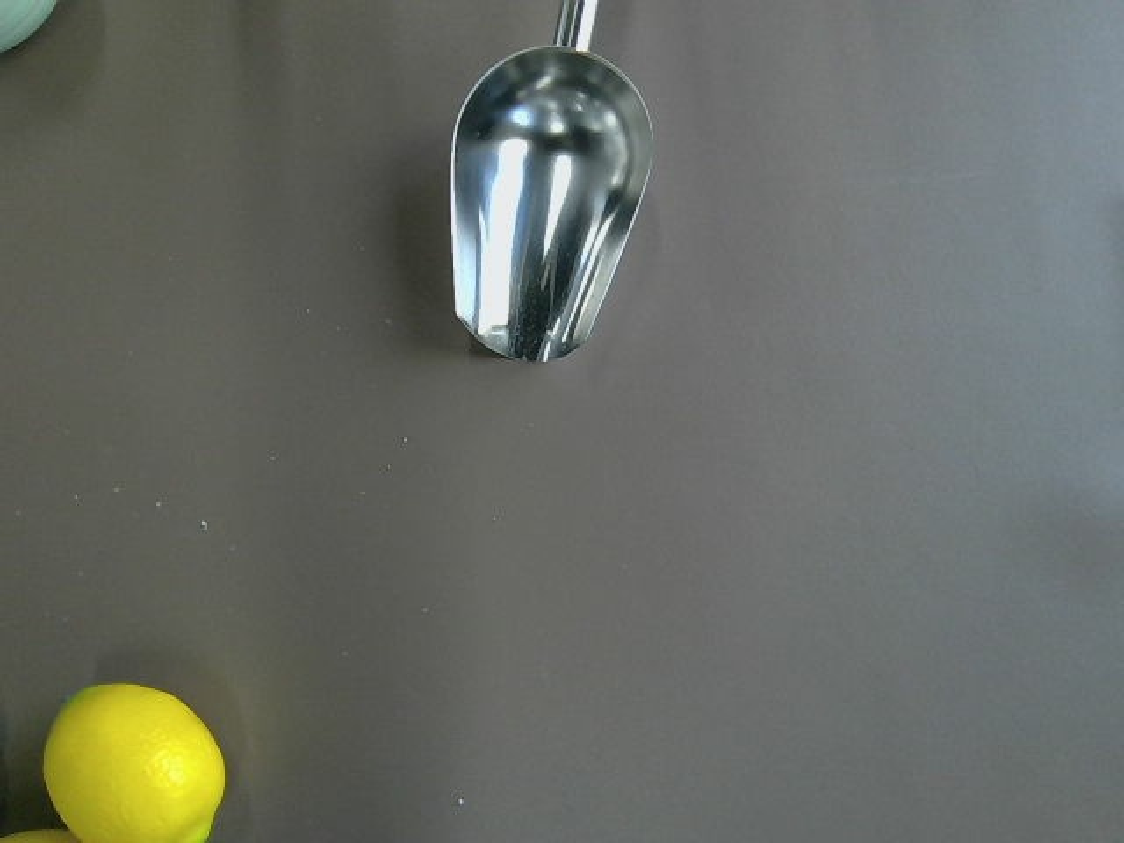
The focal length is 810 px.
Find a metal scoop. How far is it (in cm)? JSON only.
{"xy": [552, 136], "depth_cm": 40.8}
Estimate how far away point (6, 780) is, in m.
0.412
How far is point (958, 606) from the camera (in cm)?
39.4
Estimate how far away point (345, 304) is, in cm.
42.9
